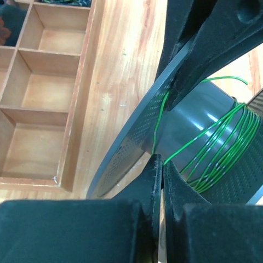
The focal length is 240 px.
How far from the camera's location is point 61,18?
380 mm

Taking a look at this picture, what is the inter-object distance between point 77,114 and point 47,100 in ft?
0.23

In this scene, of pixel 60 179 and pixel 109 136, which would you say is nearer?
pixel 60 179

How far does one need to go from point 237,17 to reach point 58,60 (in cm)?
29.5

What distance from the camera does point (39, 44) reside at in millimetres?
388

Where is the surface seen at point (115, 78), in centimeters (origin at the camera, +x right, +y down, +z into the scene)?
(-2.3, -8.1, 36.8)

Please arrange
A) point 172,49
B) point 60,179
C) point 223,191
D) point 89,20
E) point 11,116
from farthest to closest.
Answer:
point 89,20, point 11,116, point 60,179, point 223,191, point 172,49

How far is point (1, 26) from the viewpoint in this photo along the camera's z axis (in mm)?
318

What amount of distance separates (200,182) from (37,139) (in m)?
0.24

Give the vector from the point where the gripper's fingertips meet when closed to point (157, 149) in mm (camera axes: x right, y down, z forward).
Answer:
(0, -6, 27)

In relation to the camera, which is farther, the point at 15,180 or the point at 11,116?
the point at 11,116

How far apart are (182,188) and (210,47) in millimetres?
60

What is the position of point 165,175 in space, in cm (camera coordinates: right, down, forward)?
(1.6, 2.1, 11.0)

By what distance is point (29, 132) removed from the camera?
1.094 ft

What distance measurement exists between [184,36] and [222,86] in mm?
280

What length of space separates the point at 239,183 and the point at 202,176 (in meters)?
0.04

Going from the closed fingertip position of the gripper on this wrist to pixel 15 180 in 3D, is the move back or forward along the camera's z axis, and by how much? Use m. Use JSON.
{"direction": "forward", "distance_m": 0.117}

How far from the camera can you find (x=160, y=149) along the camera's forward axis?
173 millimetres

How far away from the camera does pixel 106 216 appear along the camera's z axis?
34 millimetres

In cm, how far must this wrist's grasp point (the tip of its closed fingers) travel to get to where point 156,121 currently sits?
2.8

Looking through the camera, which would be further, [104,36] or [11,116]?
[104,36]

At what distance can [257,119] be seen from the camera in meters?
0.15

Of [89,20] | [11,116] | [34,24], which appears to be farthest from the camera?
[34,24]

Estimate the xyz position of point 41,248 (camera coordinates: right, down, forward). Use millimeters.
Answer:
(-11, 15, 32)

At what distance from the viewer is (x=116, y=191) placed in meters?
0.30

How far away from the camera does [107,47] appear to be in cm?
39.0

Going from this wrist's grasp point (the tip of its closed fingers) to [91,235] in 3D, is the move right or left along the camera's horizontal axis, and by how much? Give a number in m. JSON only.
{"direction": "left", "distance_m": 0.025}
